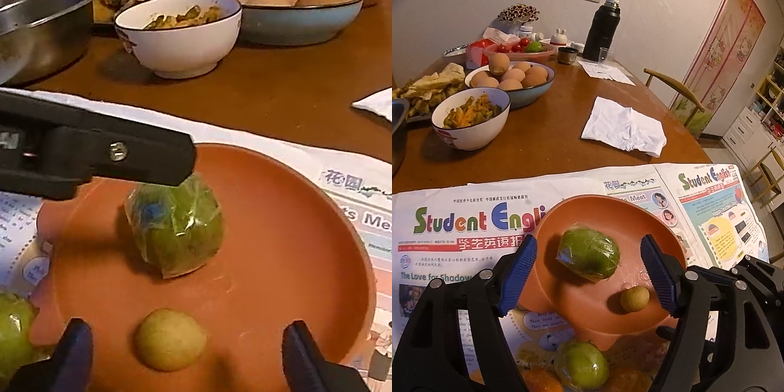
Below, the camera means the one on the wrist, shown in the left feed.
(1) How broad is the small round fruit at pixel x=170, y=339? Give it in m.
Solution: The small round fruit at pixel x=170, y=339 is roughly 0.028 m across.
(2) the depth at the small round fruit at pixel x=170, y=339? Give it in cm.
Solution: The small round fruit at pixel x=170, y=339 sits 15.0 cm from the camera.
